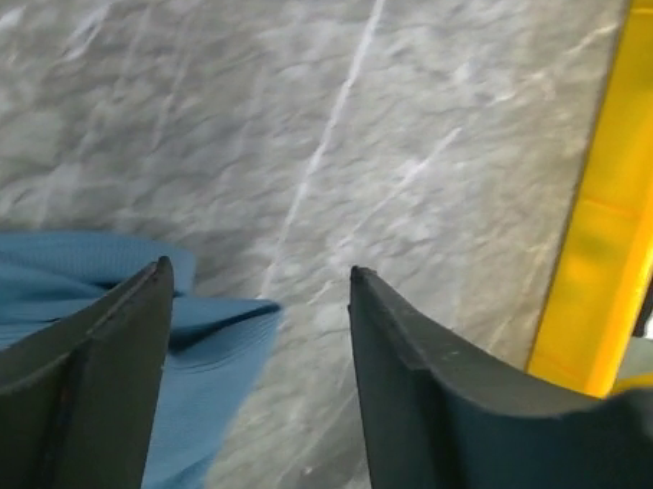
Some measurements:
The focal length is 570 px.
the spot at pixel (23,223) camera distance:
178 mm
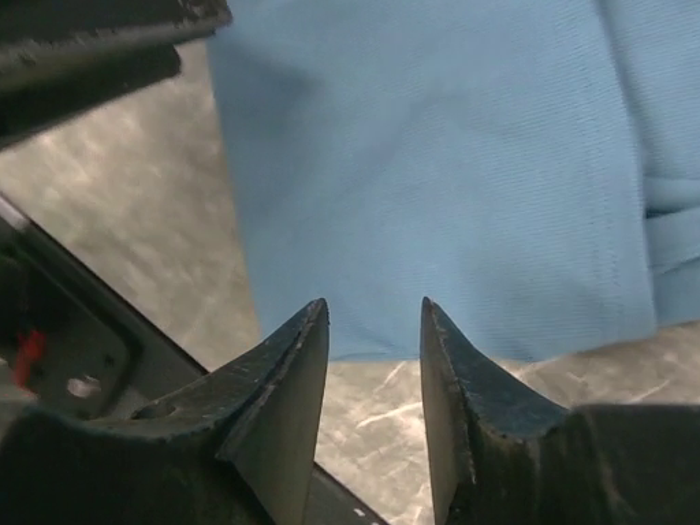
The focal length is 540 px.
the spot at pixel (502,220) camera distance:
222 mm
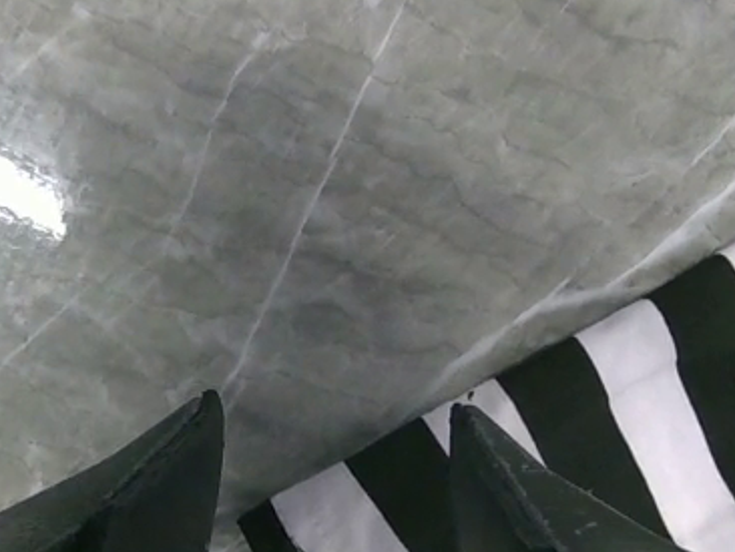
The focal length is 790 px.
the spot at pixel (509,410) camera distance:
175 mm
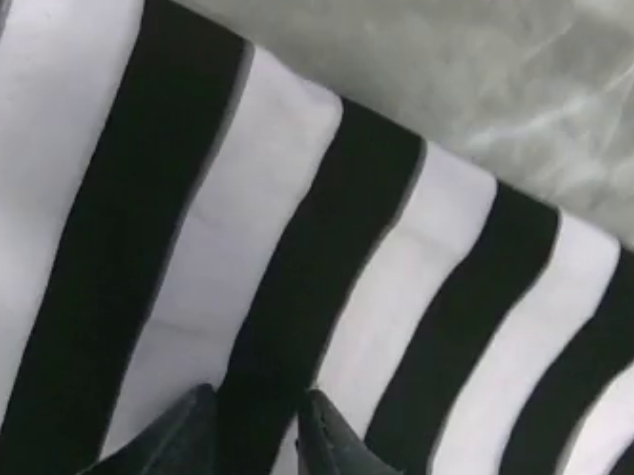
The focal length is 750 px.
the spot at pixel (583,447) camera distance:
185 mm
